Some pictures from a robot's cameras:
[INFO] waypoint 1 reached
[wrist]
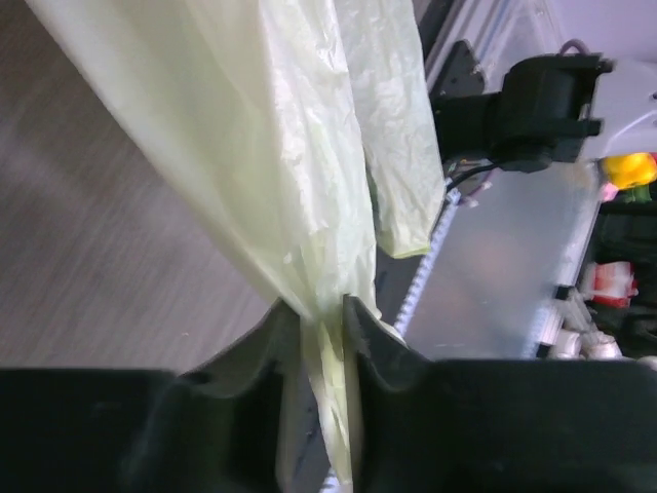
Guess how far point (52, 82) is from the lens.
Approximately 20 cm
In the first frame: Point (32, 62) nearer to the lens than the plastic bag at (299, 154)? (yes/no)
No
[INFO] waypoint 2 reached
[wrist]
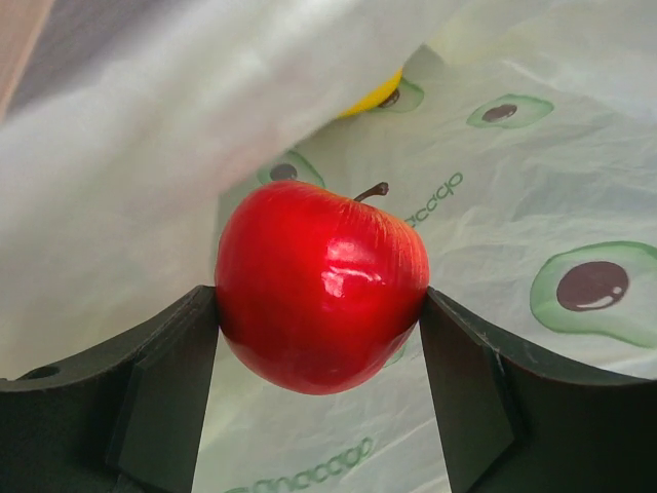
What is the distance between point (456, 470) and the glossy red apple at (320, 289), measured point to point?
Approximately 6 cm
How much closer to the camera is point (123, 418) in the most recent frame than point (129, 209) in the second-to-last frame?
16 cm
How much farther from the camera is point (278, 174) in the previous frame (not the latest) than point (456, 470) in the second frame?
2 cm
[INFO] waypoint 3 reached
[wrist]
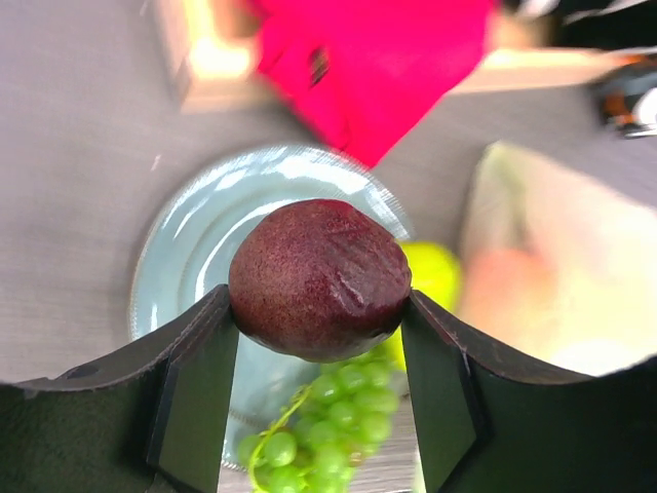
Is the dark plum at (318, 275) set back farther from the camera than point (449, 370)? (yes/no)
Yes
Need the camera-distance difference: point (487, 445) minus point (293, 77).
Approximately -15 cm
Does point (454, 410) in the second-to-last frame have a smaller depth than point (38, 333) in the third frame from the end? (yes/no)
Yes
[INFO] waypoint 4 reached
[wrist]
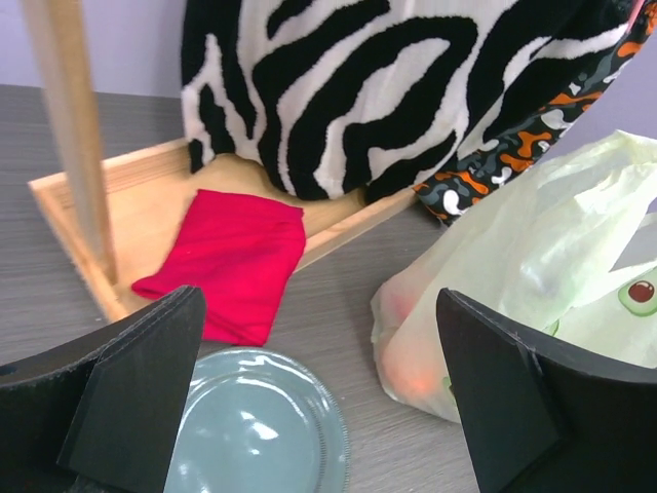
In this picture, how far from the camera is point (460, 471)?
Approximately 48 cm
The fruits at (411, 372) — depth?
Approximately 45 cm
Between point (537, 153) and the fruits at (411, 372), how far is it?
Approximately 38 cm
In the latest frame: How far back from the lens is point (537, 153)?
Approximately 59 cm
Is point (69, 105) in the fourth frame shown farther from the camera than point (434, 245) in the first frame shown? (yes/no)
No
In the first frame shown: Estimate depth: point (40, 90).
Approximately 20 cm
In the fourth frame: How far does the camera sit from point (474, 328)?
Approximately 11 cm
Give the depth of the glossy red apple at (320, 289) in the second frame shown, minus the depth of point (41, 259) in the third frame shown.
-11 cm
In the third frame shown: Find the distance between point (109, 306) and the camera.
Approximately 23 cm
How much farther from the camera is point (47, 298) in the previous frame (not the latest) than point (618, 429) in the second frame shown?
17 cm
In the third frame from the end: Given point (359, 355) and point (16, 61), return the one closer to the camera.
Point (359, 355)
